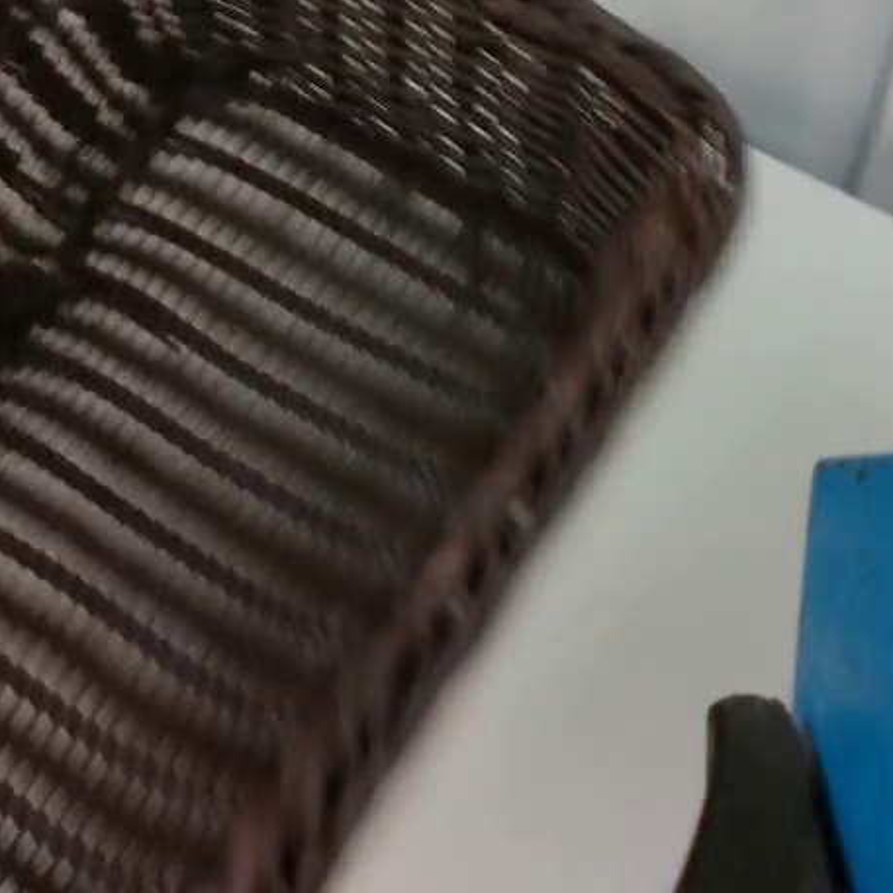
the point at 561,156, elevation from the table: 2.5 in
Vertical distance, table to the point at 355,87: 1.4 in
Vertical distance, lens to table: 16.1 in
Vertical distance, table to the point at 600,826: 0.0 in
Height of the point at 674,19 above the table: 1.0 in
